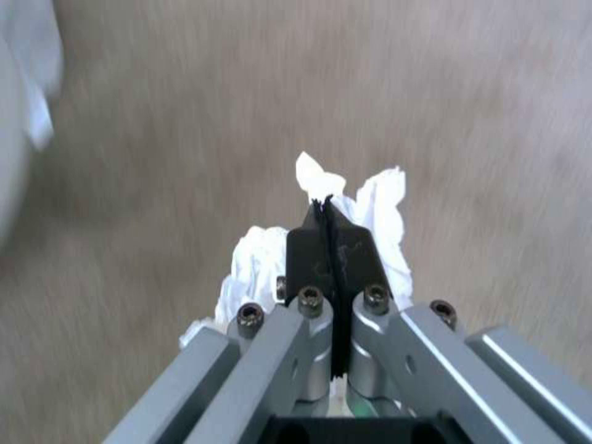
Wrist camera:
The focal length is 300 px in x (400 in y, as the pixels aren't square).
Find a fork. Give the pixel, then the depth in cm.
not in this picture
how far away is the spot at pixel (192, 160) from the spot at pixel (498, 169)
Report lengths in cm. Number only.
43.5
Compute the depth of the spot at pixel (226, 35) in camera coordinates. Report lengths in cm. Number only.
49.7
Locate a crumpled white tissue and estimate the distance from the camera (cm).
(384, 210), 13.9 cm
